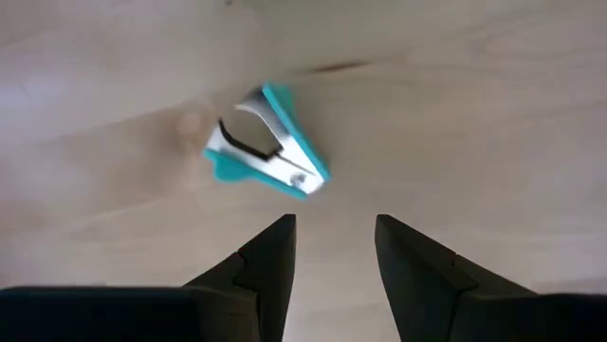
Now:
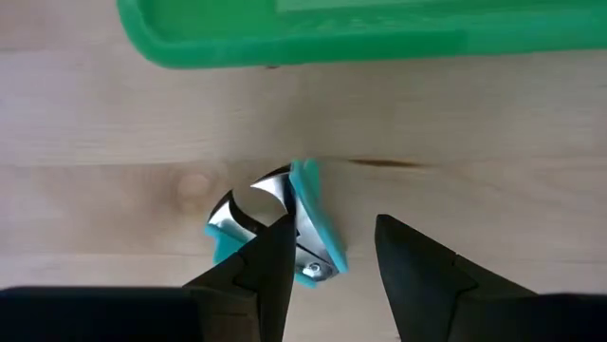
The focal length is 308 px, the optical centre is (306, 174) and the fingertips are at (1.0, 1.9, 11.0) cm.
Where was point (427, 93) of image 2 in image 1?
out of view
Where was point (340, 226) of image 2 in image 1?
[318, 138]
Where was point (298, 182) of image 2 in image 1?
[273, 101]
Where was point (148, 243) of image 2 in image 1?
[161, 188]
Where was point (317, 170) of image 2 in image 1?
[286, 89]
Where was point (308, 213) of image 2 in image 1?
[289, 130]
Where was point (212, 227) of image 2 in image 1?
[210, 151]
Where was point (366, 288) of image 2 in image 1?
[351, 193]
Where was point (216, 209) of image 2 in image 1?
[210, 136]
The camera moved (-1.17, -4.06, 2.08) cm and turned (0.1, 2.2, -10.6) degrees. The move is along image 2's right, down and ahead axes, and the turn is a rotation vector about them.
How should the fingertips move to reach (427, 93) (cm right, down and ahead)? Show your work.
Same point in image 1: out of view, so can't triangulate
Depth by eye ≈ 10.8 cm
Right of the camera = (x - centre x) * depth / focal length = (427 - 306) * 10.8 / 308 = 4.2 cm
Down from the camera = (y - centre y) * depth / focal length = (93 - 174) * 10.8 / 308 = -2.8 cm
From the fingertips = (right, down, depth) - fingertips = (4.2, -2.8, 10.8) - (1.0, 1.9, 11.0) = (3.2, -4.7, -0.2) cm
Between the fingers? no
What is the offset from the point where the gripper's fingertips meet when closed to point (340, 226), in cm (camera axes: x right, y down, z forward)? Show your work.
Same point in image 1: (318, 138)
Lens distortion: small
Without the rotation = (318, 138) rotated by (-0.1, -2.2, 10.6) degrees = (313, 140)
Parallax in y = 140 - 226 = -86 px
Pixels from centre = 140 - 174 = -34 px
Depth = (focal length * move down - pixels from centre * move ahead) / parallax = (308 * (-4.06) - (-34) * 2.08) / (-86) = (-1250.48 - (-70.72)) / (-86) = -1179.76 / (-86) = 13.7 cm
Right of the camera = (x - centre x) * depth / focal length = (340 - 306) * 13.7 / 308 = 1.5 cm
Down from the camera = (y - centre y) * depth / focal length = (226 - 174) * 13.7 / 308 = 2.3 cm
From the fingertips = (right, down, depth) - fingertips = (1.5, 2.3, 13.7) - (1.0, 1.9, 11.0) = (0.5, 0.4, 2.7) cm
Between the fingers? no
